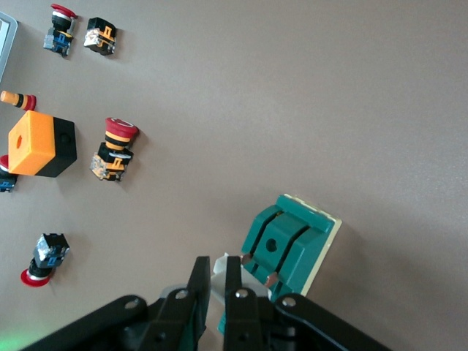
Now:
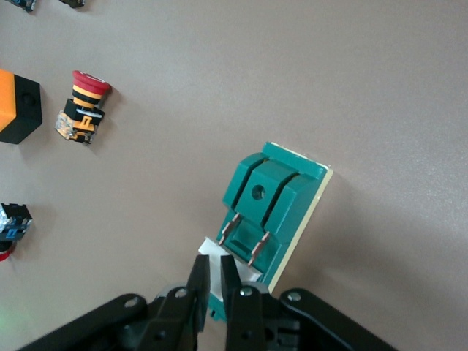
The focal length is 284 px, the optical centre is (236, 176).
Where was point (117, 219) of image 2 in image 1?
[146, 252]
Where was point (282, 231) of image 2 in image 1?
[293, 282]
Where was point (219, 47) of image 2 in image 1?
[236, 99]
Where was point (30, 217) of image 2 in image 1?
[67, 246]
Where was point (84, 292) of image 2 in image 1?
hidden
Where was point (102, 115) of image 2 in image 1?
[131, 156]
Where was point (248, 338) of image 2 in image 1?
on the gripper
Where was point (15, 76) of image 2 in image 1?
[54, 118]
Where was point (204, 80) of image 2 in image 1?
[223, 129]
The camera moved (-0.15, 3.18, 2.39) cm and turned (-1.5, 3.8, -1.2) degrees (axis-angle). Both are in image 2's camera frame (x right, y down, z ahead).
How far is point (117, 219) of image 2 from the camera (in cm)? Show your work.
Match in image 1: (146, 252)
Lens distortion: small
With the camera's turn undone = (146, 252) rotated by (1.5, -3.8, 1.2) degrees = (124, 244)
Disparity in y = 244 − 219 = 25 px
Pixels from centre = 244 − 176 = 68 px
Depth = (focal length × move down − pixels from centre × move ahead) ÷ disparity = (284 × 3.18 − 68 × 2.39) ÷ 25 = (903.12 − 162.52) ÷ 25 = 740.6 ÷ 25 = 29.6 cm
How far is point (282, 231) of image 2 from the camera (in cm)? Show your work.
Match in image 1: (293, 282)
Lens distortion: small
With the camera's turn undone = (293, 282) rotated by (1.5, -3.8, 1.2) degrees = (271, 273)
Disparity in y = 273 − 231 = 42 px
Pixels from centre = 273 − 176 = 97 px
Depth = (focal length × move down − pixels from centre × move ahead) ÷ disparity = (284 × 3.18 − 97 × 2.39) ÷ 42 = (903.12 − 231.83) ÷ 42 = 671.29 ÷ 42 = 16.0 cm
